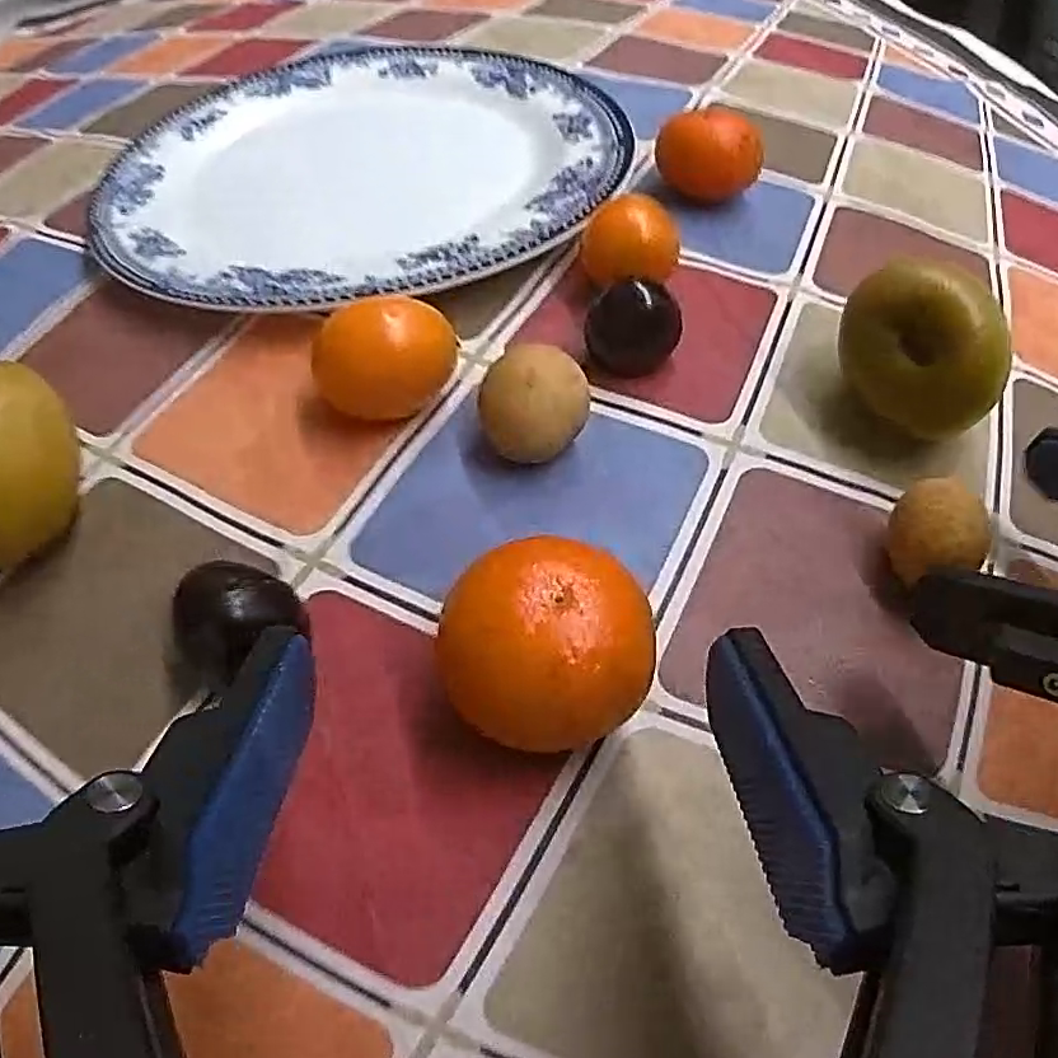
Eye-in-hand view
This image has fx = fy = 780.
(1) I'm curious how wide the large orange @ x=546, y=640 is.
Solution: about 1.5 inches
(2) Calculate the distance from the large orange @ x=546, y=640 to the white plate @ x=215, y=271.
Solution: about 6.9 inches
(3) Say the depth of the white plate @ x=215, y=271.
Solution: about 9.4 inches
